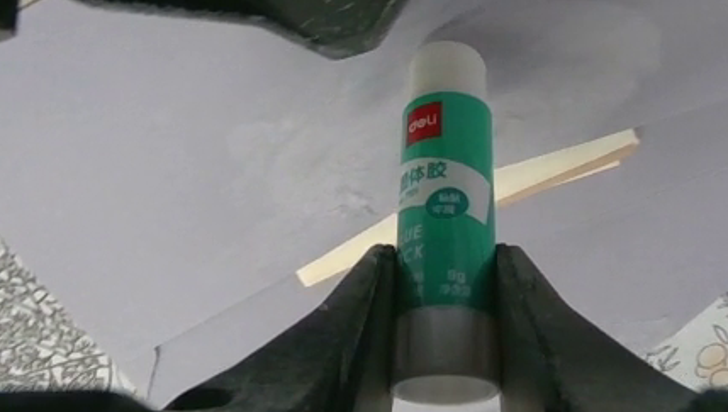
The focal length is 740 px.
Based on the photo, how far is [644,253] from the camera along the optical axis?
0.195 metres

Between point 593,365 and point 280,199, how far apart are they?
0.403 feet

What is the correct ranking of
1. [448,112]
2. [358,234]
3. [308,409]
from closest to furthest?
[308,409]
[448,112]
[358,234]

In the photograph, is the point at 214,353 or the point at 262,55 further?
the point at 214,353

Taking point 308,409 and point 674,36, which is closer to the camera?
point 308,409

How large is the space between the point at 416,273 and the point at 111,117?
0.094 meters

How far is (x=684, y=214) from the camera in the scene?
18.7 centimetres

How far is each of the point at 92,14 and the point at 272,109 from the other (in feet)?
0.148

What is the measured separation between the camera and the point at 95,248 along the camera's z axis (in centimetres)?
20.6

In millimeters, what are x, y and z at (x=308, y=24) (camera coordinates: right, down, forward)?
(-11, -35, 143)

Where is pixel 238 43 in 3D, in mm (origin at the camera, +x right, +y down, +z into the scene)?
(-29, -38, 173)

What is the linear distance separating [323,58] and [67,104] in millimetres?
63

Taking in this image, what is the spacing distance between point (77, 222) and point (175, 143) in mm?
38

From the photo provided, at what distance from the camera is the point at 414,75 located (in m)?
0.157

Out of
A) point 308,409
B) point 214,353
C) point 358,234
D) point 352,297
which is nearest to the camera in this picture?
point 308,409

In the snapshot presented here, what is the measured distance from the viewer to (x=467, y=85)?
15.2cm

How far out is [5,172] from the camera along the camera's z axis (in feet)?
0.641

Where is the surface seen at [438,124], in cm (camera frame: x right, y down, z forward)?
(1.5, -1.6, 14.6)

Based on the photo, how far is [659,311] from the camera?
0.671ft

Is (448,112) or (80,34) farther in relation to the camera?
(80,34)

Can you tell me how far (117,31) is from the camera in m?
0.174

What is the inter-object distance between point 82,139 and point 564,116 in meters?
0.119

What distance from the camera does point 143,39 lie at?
0.174 metres
